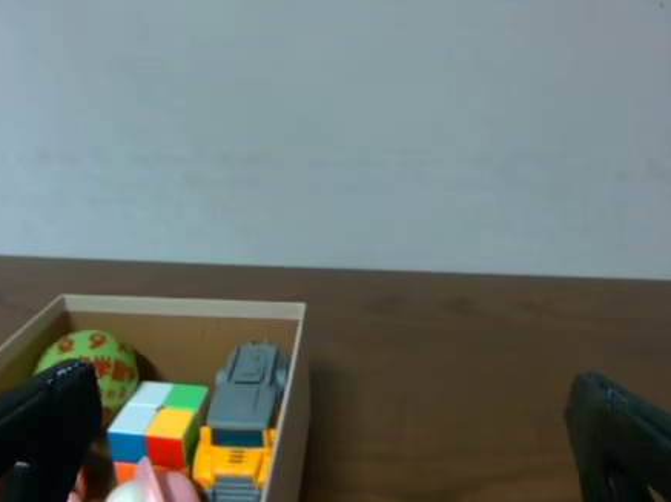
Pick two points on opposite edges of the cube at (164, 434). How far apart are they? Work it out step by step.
True size ≈ 3.1 cm
Edges: (146, 430), (195, 443)
Size in pixels = √((195 - 146)² + (443 - 430)²) = 51 px
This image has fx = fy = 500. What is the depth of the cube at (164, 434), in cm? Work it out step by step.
Distance from the camera = focal length × true size / size in pixels = 500 × 3.1 / 51 = 30.4 cm
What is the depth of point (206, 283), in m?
0.601
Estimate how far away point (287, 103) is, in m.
0.556
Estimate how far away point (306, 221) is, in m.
0.607
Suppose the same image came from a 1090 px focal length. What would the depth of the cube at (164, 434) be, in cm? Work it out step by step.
Distance from the camera = focal length × true size / size in pixels = 1090 × 3.1 / 51 = 66.3 cm
